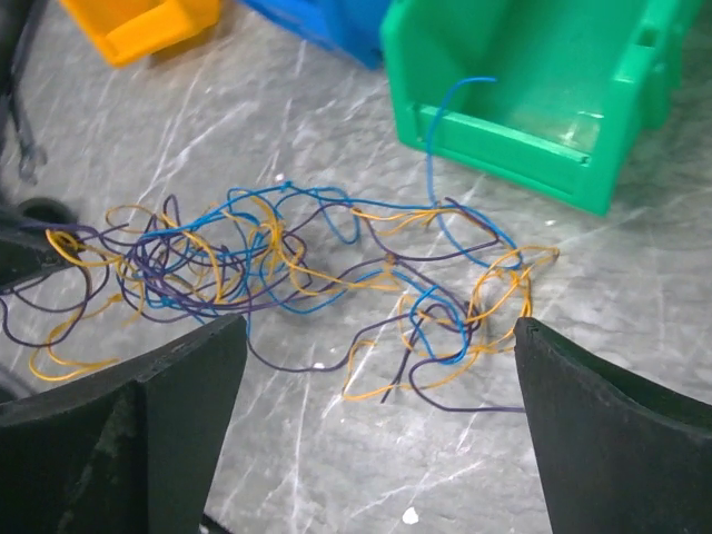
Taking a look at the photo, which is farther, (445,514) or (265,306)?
(265,306)

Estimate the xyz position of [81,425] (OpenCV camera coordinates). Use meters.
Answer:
(-0.041, 0.024, 0.076)

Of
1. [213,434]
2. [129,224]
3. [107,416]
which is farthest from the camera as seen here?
[129,224]

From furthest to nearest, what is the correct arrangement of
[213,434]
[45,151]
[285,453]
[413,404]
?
[45,151] > [285,453] > [413,404] > [213,434]

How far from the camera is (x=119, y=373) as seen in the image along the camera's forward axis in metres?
0.099

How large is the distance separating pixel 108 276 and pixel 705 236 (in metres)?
0.474

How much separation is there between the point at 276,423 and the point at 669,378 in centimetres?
24.2

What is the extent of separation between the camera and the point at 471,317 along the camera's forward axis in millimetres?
266

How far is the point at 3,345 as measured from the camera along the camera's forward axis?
58.3 centimetres

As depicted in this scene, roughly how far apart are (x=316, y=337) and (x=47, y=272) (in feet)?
0.515

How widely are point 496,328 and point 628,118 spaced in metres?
0.127

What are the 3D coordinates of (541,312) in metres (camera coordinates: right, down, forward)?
(0.097, 0.023, 0.245)

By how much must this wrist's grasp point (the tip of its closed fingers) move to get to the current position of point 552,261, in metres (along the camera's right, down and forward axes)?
(0.096, -0.021, 0.095)

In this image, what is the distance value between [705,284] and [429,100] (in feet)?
0.535

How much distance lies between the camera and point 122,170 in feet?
1.601

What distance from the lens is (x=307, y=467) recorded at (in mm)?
317

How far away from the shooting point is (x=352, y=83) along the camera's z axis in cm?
33.7

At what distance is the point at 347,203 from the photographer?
32.6cm

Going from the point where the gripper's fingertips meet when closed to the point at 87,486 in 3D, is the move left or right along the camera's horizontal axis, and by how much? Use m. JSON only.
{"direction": "left", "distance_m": 0.048}

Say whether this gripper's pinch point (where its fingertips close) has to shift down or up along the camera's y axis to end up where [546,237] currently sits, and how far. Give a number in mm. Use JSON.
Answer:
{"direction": "up", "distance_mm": 34}

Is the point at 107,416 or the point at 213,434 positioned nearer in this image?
the point at 107,416

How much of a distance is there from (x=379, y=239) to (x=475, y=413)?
119 mm

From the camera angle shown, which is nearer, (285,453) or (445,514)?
(445,514)

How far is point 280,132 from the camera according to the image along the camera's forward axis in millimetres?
371

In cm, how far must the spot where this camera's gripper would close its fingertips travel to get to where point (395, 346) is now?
14.6

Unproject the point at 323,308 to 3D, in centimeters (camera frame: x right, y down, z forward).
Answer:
(-2.1, 2.8, 32.6)

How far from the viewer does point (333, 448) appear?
0.308 meters
